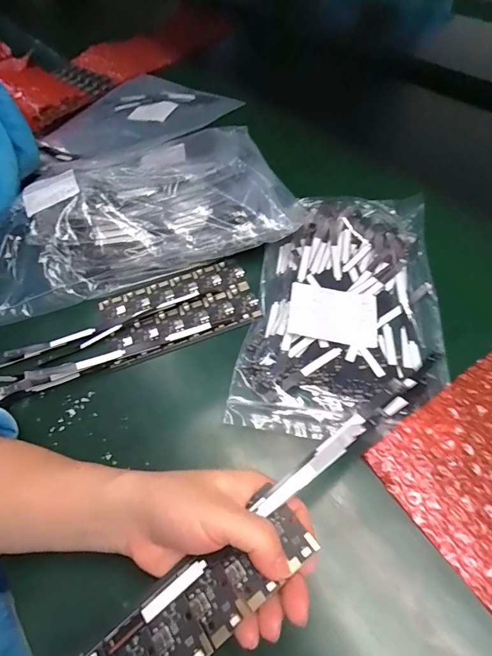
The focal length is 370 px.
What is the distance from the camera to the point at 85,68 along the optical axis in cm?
63.3

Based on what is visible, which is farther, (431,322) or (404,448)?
(431,322)

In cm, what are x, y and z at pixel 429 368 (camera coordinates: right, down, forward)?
(13.6, 3.0, 27.2)

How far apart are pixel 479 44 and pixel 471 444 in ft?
5.041

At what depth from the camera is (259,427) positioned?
25.7 cm

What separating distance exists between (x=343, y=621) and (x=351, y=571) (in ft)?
0.078

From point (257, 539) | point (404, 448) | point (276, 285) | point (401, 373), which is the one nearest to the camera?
point (257, 539)

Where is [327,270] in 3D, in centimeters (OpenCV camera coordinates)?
(7.4, -5.2, 33.3)

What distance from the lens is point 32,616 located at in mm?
210

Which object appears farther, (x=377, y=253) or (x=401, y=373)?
(x=377, y=253)

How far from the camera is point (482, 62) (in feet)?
4.079

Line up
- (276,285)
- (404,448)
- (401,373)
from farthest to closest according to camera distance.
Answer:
1. (276,285)
2. (401,373)
3. (404,448)

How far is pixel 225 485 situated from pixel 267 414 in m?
0.072

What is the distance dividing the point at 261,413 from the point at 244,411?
0.013 m

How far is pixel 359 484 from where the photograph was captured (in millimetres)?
234

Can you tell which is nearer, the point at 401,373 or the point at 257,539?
the point at 257,539

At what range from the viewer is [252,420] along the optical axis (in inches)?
10.21

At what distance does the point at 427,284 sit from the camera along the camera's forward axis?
1.019ft

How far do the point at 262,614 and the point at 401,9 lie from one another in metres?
1.657

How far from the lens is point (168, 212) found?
0.349m

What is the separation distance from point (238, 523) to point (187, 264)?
23.7 centimetres

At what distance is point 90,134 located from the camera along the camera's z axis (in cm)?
51.3

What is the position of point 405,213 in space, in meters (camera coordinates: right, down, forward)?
(0.153, -0.111, 0.355)
